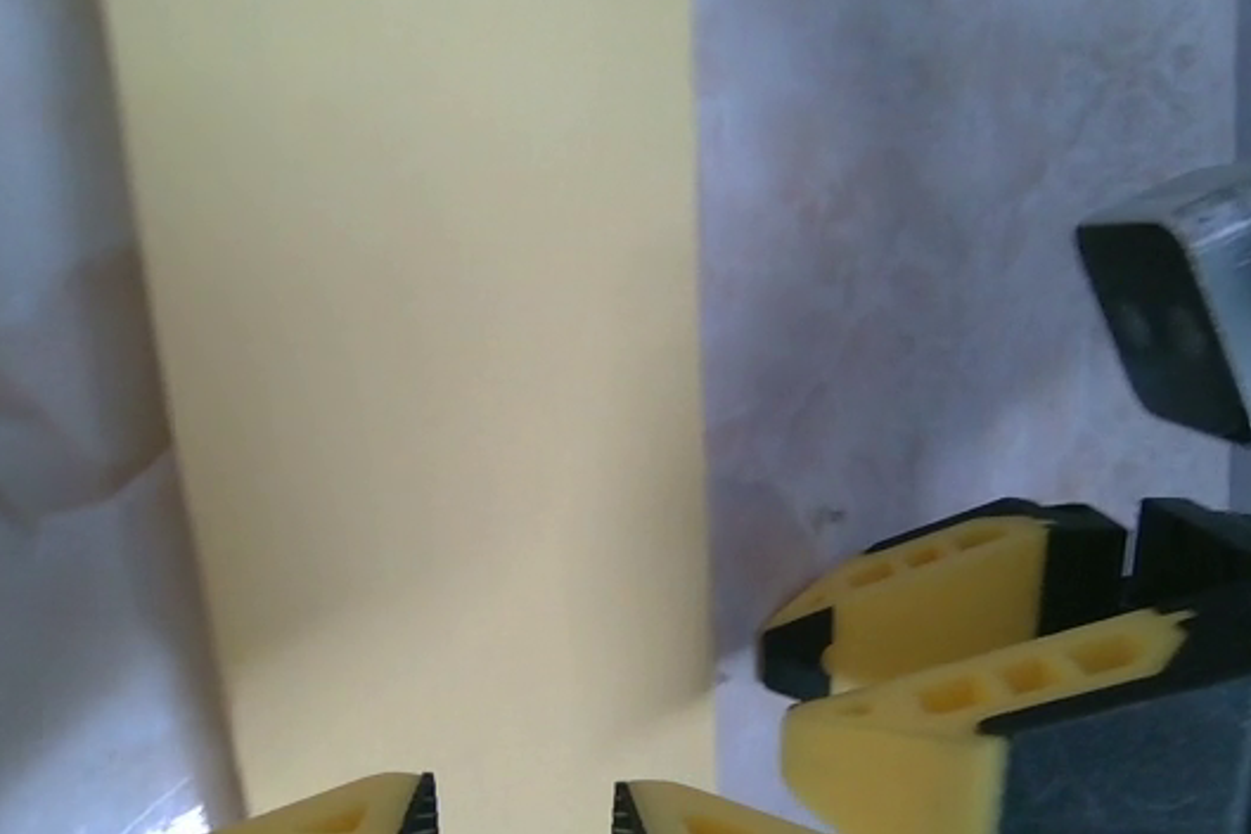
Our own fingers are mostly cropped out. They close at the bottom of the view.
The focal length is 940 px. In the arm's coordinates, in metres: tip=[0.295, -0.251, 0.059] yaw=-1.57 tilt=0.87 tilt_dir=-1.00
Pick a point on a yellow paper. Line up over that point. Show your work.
Yellow paper: pixel (411, 119)
Going straight down, the gripper lands at: (298, 729)
Offset right in the picture ~ 0.017 m
Offset up in the picture ~ 0.084 m
Picture right, in the arm's axes = (cos(yaw), sin(yaw)) = (cos(-1.57), sin(-1.57)) = (0.001, -1.000)
Picture up, in the arm's axes = (-sin(yaw), cos(yaw)) = (1.000, 0.001)
Move = offset right * picture right + offset up * picture up = 0.017 * (0.001, -1.000) + 0.084 * (1.000, 0.001) = (0.084, -0.017) m
Target = tip + move = (0.295, -0.251) + (0.084, -0.017) = (0.379, -0.268) m
Distance to move = sqrt(0.084**2 + (-0.017)**2) = 0.086 m
Lined up before the move (within 0.02 m)? 0.086 >= 0.02, so no
